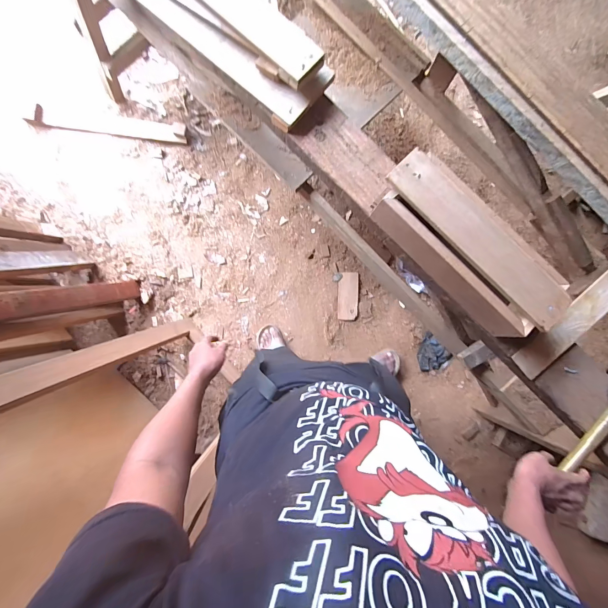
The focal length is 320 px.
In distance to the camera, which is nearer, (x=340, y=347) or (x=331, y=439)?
(x=331, y=439)

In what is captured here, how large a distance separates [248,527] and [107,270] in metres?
1.447

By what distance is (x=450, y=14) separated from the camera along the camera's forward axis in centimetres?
76.8

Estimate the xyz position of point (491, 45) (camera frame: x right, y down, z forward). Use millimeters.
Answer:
(457, -632, 779)

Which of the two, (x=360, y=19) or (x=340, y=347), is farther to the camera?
(x=340, y=347)

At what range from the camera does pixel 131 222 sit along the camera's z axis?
1403mm

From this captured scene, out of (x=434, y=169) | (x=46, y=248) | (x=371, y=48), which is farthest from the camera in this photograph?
(x=46, y=248)

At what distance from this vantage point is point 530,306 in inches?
24.85

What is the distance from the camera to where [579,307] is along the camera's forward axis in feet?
2.459

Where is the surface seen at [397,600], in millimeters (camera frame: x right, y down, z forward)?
(53, 169, 181)

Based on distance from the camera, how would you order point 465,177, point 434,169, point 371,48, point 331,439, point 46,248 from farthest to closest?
point 465,177 → point 46,248 → point 371,48 → point 434,169 → point 331,439

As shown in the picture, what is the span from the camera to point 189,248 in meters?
1.430

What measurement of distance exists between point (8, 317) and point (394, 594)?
3.620 feet

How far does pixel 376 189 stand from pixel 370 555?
717 mm

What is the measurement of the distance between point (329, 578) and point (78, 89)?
1915 mm

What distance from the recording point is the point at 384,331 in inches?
58.14

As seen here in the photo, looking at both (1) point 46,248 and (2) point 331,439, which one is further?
(1) point 46,248

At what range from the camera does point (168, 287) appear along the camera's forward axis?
140.2cm

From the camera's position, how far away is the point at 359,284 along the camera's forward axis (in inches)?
57.50

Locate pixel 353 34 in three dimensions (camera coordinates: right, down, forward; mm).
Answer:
(160, -872, 1032)

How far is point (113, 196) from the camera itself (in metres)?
1.407

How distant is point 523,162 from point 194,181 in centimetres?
125.2

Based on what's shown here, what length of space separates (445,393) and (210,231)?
4.250ft
